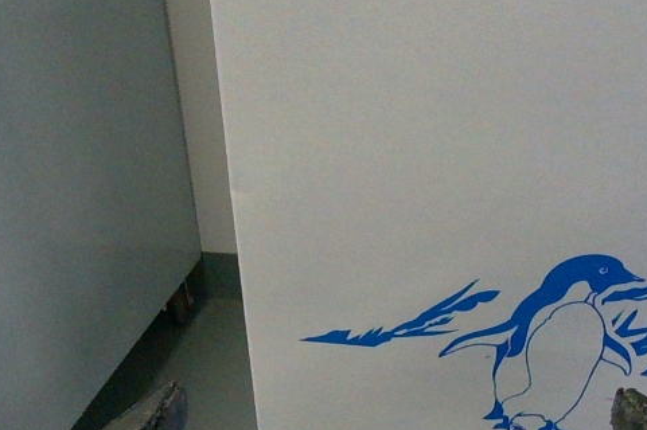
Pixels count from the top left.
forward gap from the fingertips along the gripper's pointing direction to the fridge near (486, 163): 17.5 cm
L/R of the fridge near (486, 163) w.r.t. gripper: right
